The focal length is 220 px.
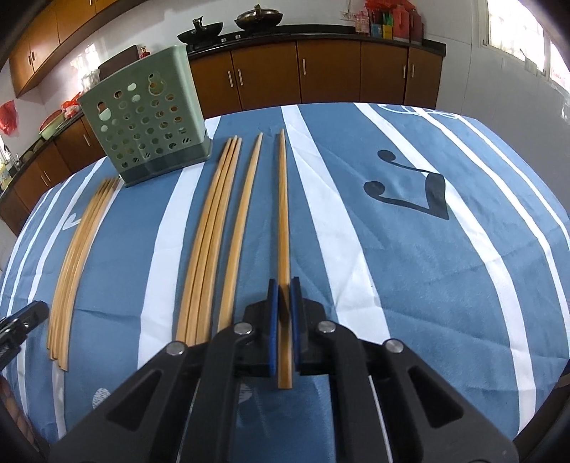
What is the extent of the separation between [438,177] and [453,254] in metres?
0.103

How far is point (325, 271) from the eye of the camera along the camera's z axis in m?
0.137

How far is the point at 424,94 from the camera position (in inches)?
46.85

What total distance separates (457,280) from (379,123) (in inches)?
10.00

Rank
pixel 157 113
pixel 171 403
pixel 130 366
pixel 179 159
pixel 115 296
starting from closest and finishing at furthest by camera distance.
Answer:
pixel 171 403
pixel 130 366
pixel 115 296
pixel 157 113
pixel 179 159

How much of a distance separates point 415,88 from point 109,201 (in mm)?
1857

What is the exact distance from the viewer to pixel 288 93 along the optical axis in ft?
3.835

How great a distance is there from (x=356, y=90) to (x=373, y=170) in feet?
4.543

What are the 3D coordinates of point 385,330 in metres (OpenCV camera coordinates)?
(0.059, 0.057, 0.108)

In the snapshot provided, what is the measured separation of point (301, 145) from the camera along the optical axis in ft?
0.784

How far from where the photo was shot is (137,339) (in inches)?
4.43

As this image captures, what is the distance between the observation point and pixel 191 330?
4.47 inches

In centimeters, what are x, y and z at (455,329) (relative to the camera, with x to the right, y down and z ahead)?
(11.0, 6.3, 9.8)

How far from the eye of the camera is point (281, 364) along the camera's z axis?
101mm

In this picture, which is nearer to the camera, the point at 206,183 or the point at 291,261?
the point at 291,261

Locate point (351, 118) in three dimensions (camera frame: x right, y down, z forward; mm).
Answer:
(102, -172, 288)

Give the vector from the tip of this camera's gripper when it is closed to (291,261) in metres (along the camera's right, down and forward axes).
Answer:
(0.004, -0.017, 0.015)

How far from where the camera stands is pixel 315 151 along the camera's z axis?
0.227 metres

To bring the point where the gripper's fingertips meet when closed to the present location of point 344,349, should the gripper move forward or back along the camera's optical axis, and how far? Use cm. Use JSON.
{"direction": "back", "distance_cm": 6.8}

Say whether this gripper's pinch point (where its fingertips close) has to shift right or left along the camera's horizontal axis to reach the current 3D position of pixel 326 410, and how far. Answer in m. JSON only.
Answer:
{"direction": "right", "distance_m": 0.021}

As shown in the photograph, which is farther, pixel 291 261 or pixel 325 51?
pixel 325 51

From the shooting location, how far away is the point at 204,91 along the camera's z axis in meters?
1.053

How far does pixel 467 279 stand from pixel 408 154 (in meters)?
0.165

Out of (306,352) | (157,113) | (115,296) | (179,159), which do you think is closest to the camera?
(306,352)

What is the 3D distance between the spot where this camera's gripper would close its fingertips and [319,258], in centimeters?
3.3

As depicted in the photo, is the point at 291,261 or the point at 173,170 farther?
the point at 173,170

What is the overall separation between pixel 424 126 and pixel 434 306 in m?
0.308
